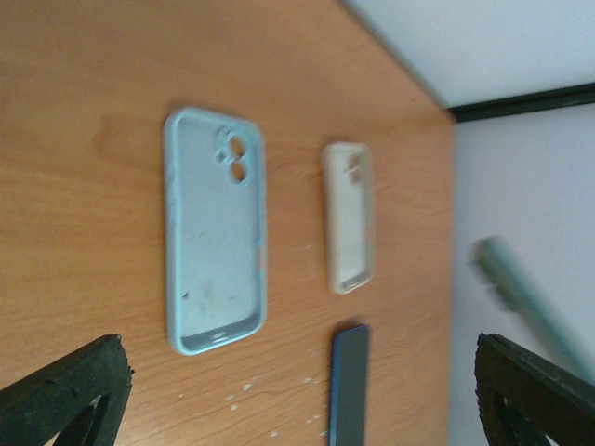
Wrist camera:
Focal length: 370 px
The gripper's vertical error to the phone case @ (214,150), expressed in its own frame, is 1.4 cm up.
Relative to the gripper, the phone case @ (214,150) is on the left.
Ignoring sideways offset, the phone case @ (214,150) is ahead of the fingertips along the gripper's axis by 17.1 cm.
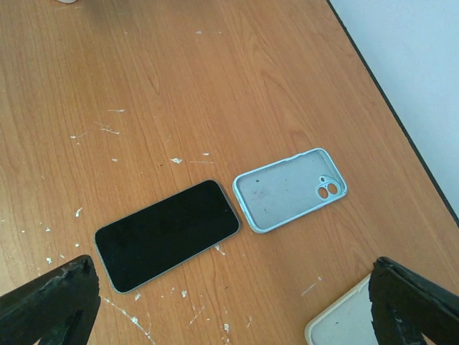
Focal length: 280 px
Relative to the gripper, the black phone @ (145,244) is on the left.
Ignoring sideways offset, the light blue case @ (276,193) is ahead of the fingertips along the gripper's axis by 23.5 cm.
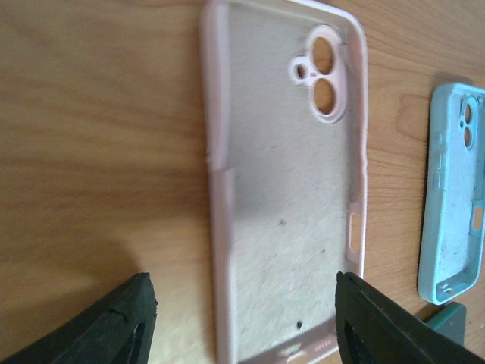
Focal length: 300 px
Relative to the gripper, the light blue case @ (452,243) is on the right.
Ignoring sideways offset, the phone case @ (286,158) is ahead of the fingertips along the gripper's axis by 4.5 cm.
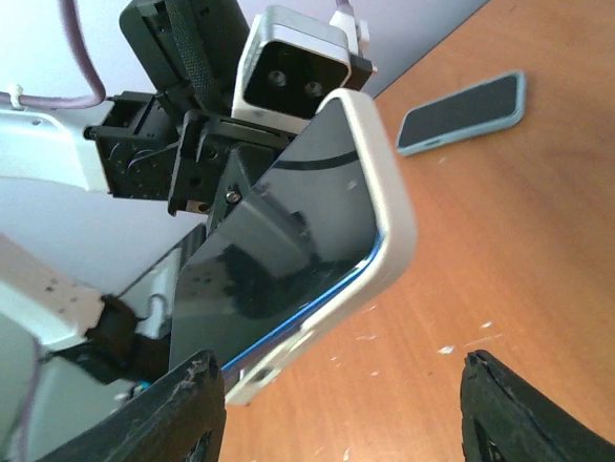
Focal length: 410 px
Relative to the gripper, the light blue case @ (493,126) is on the right.
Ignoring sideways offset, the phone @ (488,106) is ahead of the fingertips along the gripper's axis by 38.7 cm.
